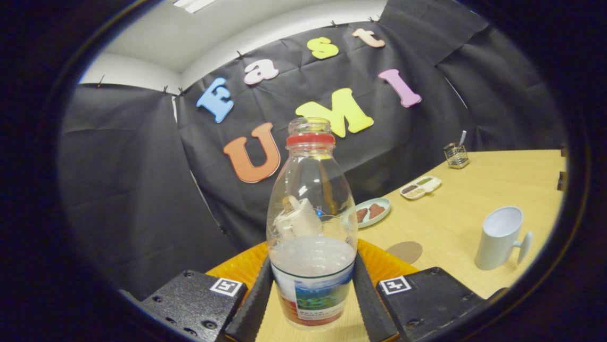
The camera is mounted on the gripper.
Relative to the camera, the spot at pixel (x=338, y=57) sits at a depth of 85.6cm.
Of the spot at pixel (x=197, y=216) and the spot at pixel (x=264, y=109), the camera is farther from the spot at pixel (x=264, y=109).
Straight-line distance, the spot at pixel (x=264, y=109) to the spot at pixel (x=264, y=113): 3.6cm.
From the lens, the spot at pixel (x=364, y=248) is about 11.3cm away.
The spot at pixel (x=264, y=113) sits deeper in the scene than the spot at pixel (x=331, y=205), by 81.5cm.
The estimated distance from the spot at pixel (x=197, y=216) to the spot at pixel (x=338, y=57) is 135.0cm.
